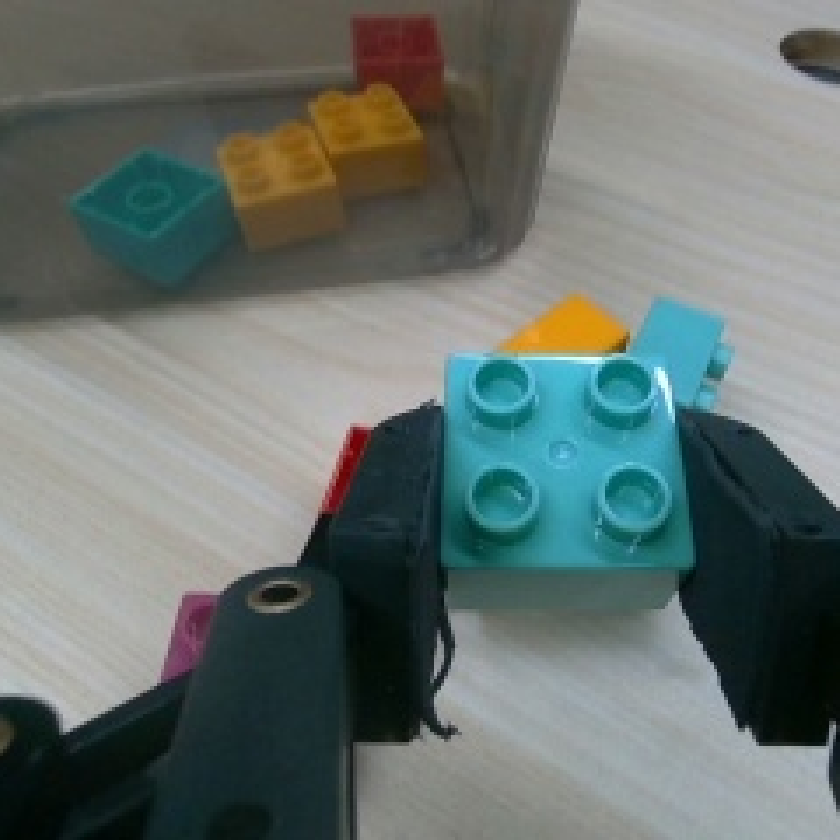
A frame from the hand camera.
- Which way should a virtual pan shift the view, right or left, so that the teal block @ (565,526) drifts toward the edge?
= left
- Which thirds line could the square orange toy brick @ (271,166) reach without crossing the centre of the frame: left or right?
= left
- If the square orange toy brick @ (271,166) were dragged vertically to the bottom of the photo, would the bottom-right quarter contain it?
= no
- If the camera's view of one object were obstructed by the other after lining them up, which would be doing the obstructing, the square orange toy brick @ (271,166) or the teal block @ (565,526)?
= the teal block
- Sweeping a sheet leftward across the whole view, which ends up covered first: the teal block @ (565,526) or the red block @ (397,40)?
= the teal block
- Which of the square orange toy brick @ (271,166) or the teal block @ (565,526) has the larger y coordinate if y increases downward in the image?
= the teal block
